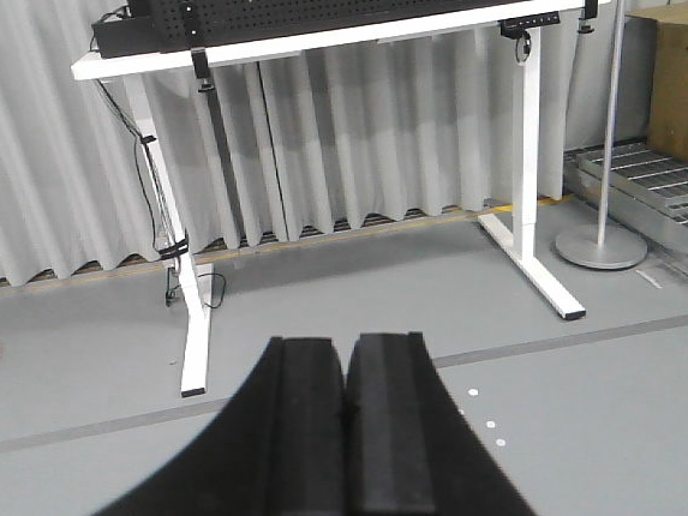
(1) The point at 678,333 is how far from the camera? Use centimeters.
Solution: Approximately 152.2 centimeters.
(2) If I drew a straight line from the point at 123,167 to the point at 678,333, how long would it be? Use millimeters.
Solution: 1741 millimeters
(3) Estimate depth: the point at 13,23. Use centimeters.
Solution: Close to 176.9 centimeters.
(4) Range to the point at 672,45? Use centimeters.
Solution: I'd estimate 190.9 centimeters.
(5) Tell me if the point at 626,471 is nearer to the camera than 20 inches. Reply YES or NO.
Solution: NO
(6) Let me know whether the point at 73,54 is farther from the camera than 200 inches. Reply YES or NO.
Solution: NO
